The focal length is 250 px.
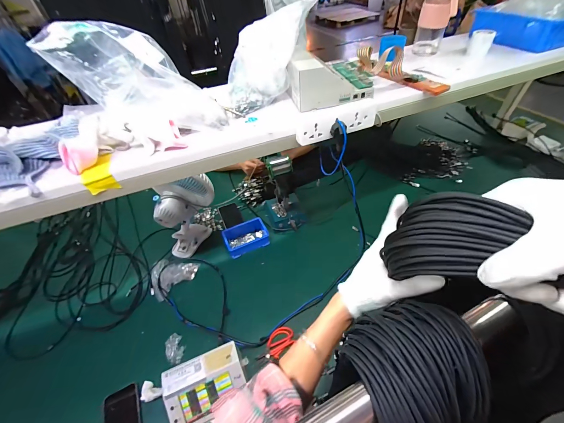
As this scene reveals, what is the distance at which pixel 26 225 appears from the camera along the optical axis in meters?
1.039

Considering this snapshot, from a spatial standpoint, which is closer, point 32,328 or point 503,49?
point 503,49

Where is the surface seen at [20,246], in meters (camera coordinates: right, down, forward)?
(-1.027, 0.135, 0.991)

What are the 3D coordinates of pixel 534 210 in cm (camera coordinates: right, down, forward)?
(17.0, 0.0, 17.0)

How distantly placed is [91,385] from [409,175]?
1334 mm

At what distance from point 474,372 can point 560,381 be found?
104 millimetres

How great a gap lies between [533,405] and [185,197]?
0.830 m

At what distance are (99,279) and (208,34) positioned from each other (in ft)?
4.451

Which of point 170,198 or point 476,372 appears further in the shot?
point 170,198

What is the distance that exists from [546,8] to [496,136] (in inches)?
28.32

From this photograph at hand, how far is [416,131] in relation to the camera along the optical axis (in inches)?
50.77

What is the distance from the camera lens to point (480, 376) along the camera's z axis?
21.2cm

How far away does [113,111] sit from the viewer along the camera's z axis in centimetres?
45.8

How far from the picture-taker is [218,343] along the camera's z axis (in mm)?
673

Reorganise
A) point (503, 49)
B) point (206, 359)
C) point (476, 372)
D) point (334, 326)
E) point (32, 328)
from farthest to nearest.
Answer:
point (32, 328)
point (503, 49)
point (206, 359)
point (334, 326)
point (476, 372)

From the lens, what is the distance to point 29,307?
0.799 meters

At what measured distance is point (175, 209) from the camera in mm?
783

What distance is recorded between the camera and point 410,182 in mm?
1062

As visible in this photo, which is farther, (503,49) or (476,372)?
(503,49)

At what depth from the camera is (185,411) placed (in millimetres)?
540

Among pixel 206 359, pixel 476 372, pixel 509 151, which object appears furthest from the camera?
pixel 509 151

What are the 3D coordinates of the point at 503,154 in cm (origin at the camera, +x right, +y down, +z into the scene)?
(99.0, -25.2, 112.8)

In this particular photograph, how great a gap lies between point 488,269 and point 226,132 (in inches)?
17.59
